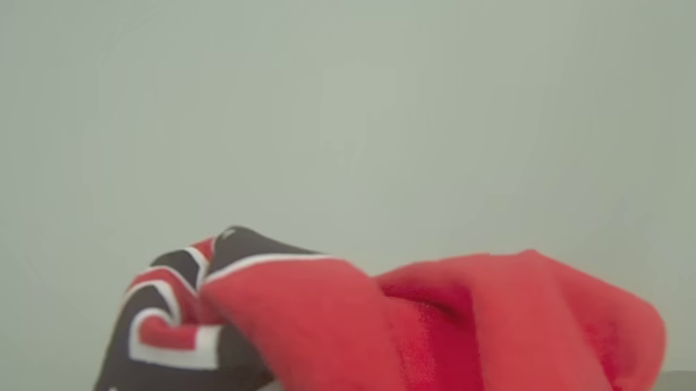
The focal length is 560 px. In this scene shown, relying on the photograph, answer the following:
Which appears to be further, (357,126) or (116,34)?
(357,126)

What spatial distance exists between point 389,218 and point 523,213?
21.3 cm

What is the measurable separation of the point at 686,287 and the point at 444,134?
2.000 feet

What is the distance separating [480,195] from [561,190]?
141 mm

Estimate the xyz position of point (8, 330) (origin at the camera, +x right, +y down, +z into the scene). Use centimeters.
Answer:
(-38.0, 15.2, 64.8)

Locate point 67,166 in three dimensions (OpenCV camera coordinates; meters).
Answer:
(-0.291, -0.027, 0.632)

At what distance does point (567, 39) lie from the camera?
0.766 meters

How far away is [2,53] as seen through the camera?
59.2cm

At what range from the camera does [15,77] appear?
0.600 meters

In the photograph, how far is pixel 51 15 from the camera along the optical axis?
0.597 m

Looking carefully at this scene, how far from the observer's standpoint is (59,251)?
0.648 m

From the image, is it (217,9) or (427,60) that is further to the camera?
(427,60)

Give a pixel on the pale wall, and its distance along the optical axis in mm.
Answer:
(417, 76), 719 mm

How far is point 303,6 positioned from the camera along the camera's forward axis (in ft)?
2.168

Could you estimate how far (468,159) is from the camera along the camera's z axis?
30.28 inches

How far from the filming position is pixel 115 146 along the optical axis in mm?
642

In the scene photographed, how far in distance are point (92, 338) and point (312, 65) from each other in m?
0.411

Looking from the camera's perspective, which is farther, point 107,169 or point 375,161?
point 375,161
